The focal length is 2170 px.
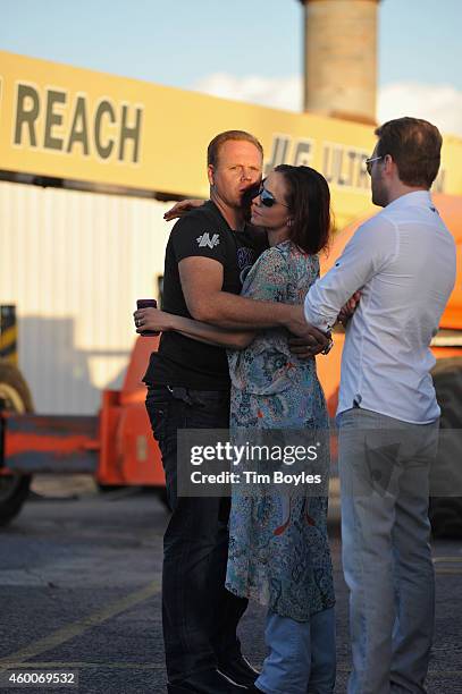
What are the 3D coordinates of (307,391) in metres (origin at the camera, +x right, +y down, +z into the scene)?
(0.24, 0.14, 6.72)

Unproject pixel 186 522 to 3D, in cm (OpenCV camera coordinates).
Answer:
(-14, 56, 688)

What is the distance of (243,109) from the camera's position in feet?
55.1

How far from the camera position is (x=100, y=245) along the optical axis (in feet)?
93.0

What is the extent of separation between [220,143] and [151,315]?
2.00 feet

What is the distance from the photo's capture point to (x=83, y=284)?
28171 mm

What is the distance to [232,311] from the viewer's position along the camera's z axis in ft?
21.8

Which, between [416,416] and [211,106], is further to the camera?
[211,106]

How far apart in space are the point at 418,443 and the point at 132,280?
22.7 metres

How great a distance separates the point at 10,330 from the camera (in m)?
20.0

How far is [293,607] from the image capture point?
21.1 ft

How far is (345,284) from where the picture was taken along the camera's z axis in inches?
234

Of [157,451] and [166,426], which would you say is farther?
[157,451]

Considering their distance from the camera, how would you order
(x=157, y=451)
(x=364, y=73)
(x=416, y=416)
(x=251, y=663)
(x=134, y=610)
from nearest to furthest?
(x=416, y=416), (x=251, y=663), (x=134, y=610), (x=157, y=451), (x=364, y=73)

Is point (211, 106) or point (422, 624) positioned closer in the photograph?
point (422, 624)

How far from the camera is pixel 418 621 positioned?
6.17m

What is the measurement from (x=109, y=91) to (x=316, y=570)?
9.17 m

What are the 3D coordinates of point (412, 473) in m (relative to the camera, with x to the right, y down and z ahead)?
(0.51, 0.36, 6.15)

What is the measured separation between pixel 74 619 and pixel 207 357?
3059mm

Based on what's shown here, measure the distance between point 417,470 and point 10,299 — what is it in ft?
71.0

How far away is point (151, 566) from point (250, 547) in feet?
20.9

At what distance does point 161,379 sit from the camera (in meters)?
7.04

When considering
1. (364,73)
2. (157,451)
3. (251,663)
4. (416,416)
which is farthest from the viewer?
(364,73)
